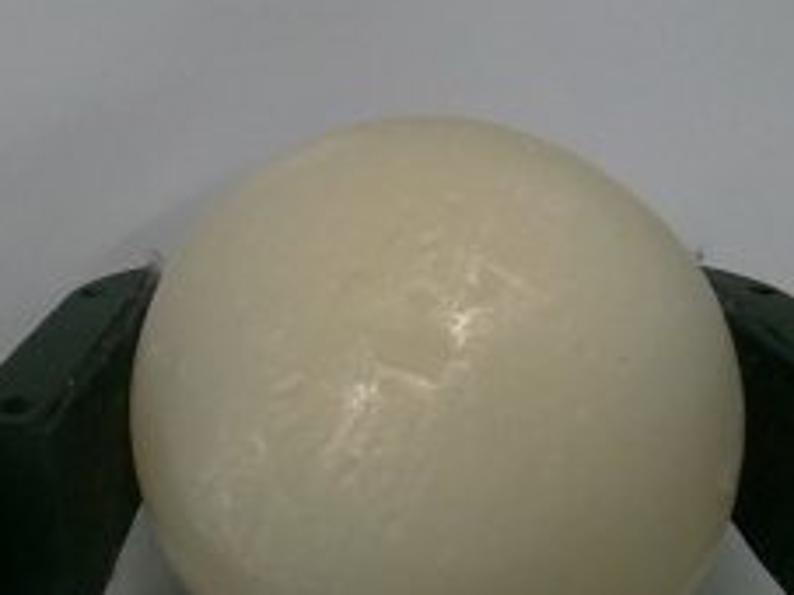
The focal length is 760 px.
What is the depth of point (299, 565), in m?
0.067
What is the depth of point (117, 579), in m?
0.100
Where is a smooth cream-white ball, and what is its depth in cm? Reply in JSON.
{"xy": [438, 383], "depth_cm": 7.0}
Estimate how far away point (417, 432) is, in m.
0.068
